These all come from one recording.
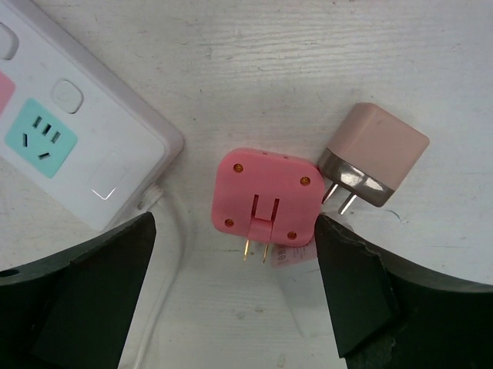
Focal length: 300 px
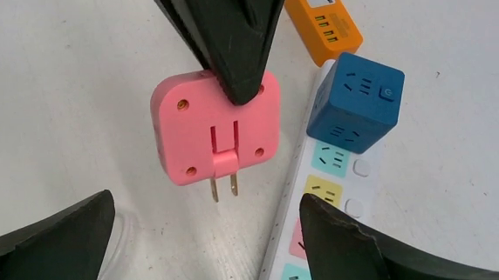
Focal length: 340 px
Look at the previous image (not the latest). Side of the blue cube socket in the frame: left.
